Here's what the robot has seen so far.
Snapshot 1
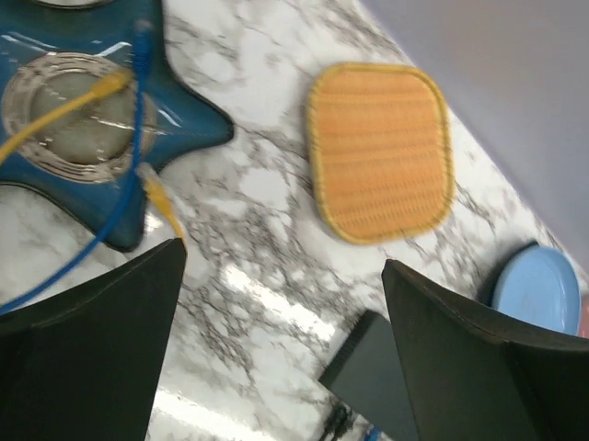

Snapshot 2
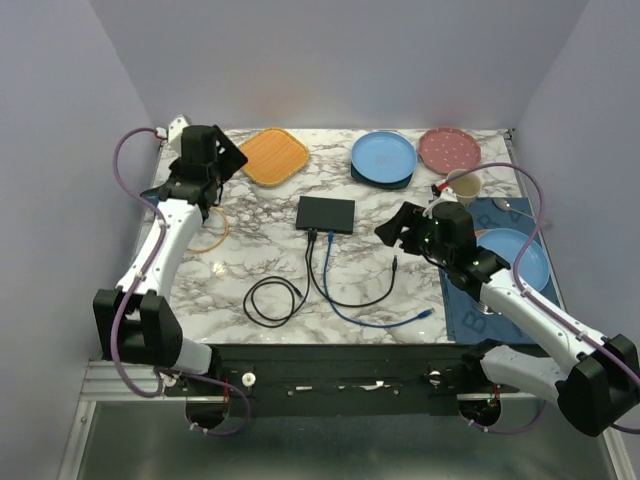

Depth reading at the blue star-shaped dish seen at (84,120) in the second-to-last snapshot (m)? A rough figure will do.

0.29 metres.

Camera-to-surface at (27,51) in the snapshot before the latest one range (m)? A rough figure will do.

Depth: 0.26 metres.

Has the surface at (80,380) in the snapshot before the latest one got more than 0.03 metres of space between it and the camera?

yep

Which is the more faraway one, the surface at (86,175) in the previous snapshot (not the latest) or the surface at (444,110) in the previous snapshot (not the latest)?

The surface at (444,110) in the previous snapshot (not the latest) is further away.

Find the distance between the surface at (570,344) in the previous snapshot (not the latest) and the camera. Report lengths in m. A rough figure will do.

I'd estimate 0.07 metres.

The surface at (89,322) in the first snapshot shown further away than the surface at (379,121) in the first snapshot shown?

nope

